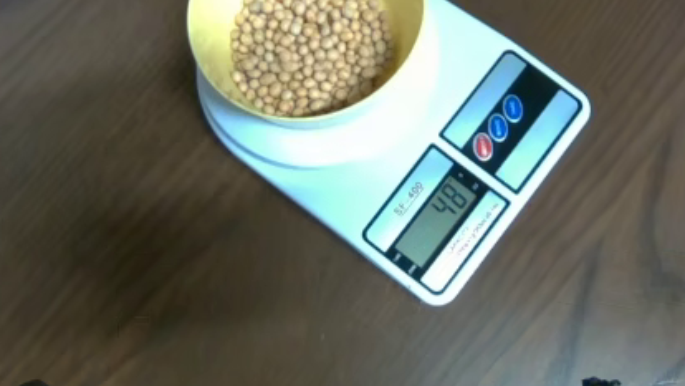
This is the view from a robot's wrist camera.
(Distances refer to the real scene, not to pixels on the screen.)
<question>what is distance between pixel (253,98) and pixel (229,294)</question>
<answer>Approximately 115 mm.</answer>
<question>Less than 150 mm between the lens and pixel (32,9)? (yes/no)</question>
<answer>No.</answer>
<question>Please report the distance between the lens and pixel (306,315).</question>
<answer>Approximately 309 mm.</answer>
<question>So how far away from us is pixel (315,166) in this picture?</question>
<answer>Approximately 303 mm.</answer>
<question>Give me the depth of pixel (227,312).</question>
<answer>Approximately 313 mm.</answer>
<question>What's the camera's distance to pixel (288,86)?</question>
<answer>Approximately 295 mm.</answer>
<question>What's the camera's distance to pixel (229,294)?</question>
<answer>Approximately 316 mm.</answer>
